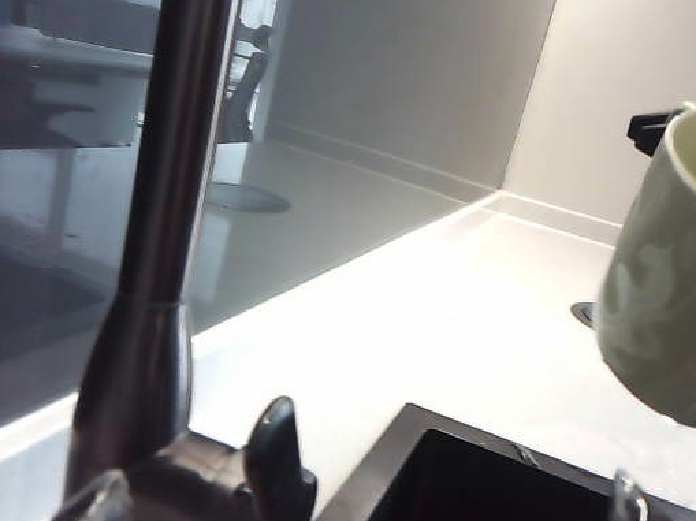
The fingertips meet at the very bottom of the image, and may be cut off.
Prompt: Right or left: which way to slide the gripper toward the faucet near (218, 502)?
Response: That's left.

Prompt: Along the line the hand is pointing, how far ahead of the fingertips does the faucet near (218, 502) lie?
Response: Something like 8.3 cm.

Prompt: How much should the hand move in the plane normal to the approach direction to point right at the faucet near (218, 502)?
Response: Move 6.4 cm left and 10.5 cm down.

